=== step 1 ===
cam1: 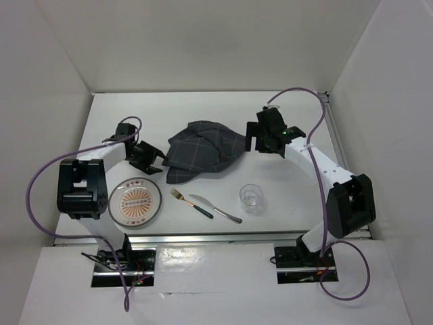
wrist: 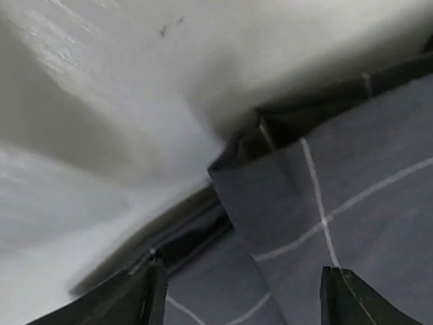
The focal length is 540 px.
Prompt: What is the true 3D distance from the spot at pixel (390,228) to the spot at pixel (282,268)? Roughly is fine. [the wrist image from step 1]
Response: 42 mm

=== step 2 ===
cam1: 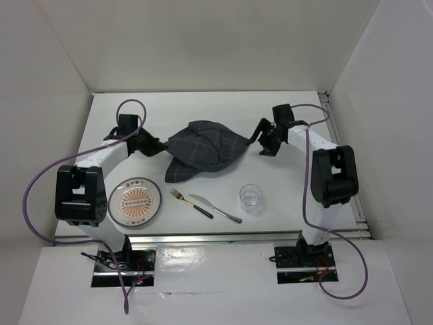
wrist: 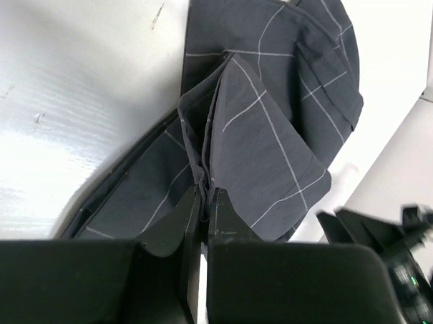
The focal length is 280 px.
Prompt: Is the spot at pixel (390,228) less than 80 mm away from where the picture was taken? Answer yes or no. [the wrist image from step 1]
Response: no

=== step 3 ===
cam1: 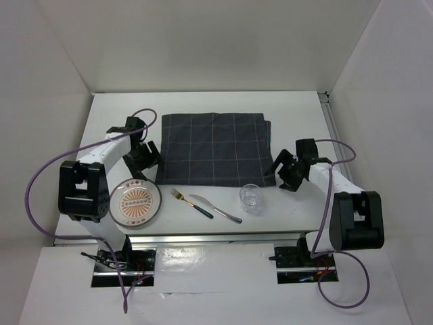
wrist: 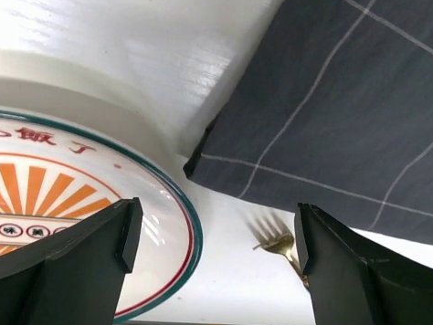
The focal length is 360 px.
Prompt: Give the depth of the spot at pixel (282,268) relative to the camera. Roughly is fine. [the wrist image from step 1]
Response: 168 mm

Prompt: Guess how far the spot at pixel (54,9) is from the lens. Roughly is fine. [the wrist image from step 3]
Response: 132 mm

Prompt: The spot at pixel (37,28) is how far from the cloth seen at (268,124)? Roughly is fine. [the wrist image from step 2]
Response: 159 mm

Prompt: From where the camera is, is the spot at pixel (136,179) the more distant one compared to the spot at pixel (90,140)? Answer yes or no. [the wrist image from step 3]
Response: yes

